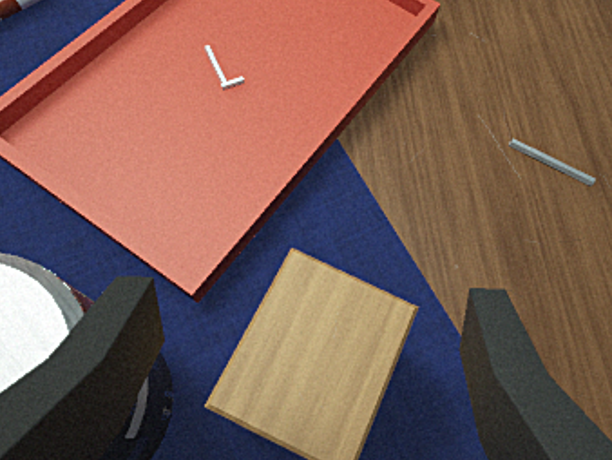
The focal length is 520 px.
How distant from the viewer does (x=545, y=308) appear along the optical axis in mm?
267

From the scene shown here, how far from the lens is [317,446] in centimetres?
17.3

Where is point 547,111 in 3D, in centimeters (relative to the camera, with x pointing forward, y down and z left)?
(31.4, -7.7, -15.7)

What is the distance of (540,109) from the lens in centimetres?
31.4

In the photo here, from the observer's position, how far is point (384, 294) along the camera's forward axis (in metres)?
0.191

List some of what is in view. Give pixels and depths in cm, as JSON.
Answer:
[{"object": "block", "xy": [315, 363], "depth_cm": 18.2}, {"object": "tray", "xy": [172, 109], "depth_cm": 30.4}, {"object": "hex key", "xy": [219, 71], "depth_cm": 31.0}, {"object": "battery", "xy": [2, 4], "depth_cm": 31.9}]

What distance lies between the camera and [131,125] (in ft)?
0.983

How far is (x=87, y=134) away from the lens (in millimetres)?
297

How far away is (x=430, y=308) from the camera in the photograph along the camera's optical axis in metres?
0.264

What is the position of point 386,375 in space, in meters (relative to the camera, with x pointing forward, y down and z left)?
(0.181, 0.050, -0.029)

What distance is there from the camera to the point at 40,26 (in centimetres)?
32.9
